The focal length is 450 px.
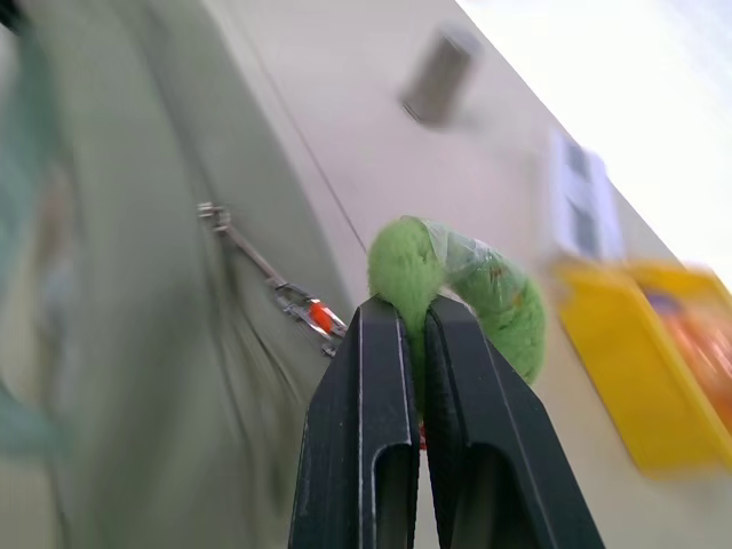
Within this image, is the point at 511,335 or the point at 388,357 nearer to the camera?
the point at 388,357

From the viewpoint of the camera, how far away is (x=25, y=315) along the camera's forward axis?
0.197 metres

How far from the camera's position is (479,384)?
0.065 metres

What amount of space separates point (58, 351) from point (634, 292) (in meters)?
0.354

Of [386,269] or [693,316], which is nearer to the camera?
[386,269]

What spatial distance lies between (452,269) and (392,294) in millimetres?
19

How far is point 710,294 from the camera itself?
0.351 metres

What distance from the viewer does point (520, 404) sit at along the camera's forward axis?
2.50 inches

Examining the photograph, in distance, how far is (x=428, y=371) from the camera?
0.076m

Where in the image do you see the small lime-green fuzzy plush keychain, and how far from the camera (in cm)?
(404, 262), 8.6 cm

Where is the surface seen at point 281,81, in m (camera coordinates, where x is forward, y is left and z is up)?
(0.437, 0.076, 0.187)

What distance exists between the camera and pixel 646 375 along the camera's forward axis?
0.319m

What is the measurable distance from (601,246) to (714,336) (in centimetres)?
13.5

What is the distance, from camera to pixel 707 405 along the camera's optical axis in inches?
11.41

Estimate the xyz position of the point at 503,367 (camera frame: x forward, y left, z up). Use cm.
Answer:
(6.8, -2.2, -1.4)

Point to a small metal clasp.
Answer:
(303, 310)

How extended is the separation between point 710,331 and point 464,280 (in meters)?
0.315

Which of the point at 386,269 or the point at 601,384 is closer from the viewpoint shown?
the point at 386,269

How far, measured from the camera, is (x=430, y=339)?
7.7cm
